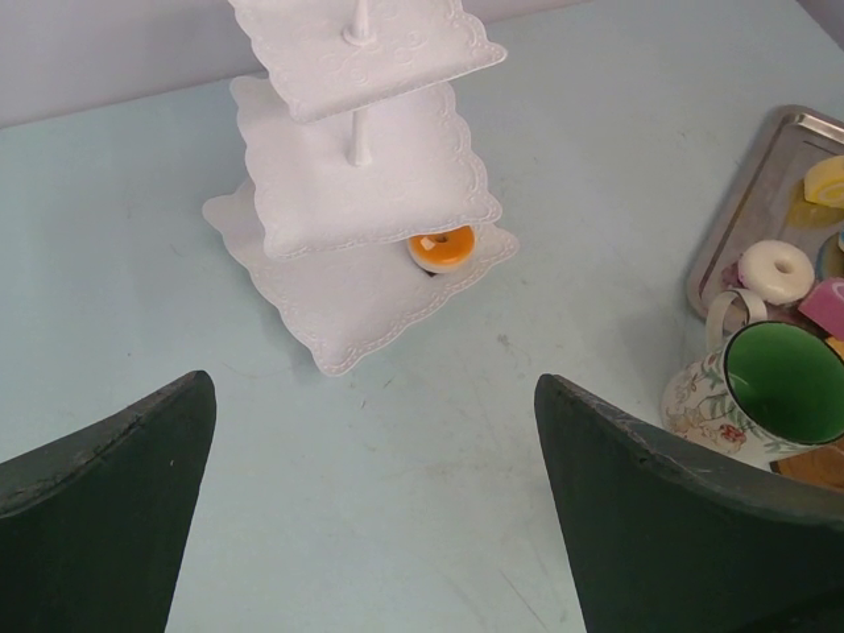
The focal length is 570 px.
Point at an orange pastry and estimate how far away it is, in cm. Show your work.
Position in the image: (438, 251)
Edge pixels: (413, 258), (474, 245)
Size in pixels = sqrt((474 - 413)**2 + (258 - 245)**2) = 62 px
Real size ~ 6.2 cm
Distance from the camera = focal length * real size / size in pixels = 570 * 6.2 / 62 = 57.0 cm
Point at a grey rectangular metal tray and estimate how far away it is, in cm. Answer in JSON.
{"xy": [803, 137], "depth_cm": 67.9}
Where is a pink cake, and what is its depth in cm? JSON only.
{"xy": [842, 306], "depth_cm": 53.8}
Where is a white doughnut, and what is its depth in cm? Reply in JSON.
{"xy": [776, 269], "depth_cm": 57.0}
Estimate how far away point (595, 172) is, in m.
0.65
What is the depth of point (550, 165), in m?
0.66
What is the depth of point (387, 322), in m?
0.56
